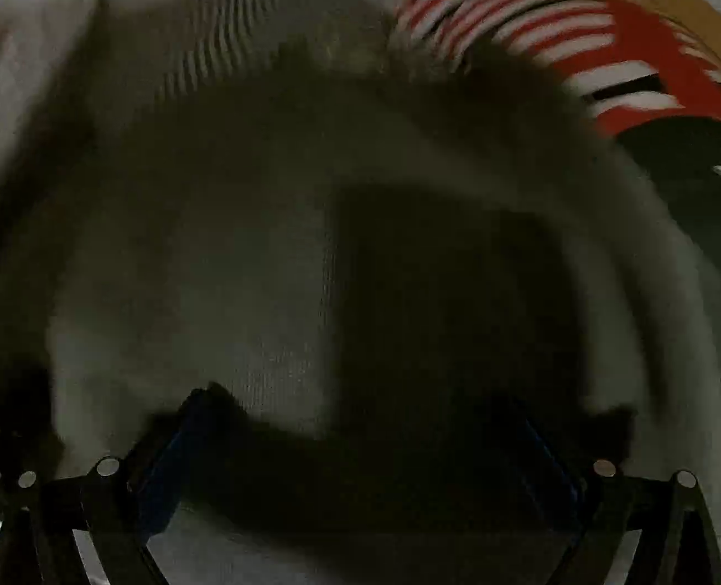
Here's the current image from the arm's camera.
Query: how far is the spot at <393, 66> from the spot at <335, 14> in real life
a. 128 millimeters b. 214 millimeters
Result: b
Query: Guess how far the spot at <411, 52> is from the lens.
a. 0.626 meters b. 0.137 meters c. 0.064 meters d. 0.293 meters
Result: d
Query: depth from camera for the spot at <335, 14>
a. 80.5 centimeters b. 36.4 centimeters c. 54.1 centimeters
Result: b
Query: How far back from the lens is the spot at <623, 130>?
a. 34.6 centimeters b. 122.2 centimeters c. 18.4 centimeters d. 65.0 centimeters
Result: c
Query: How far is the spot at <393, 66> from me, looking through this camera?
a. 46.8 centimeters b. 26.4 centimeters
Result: b
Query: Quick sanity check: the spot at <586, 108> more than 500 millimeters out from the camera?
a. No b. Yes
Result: a
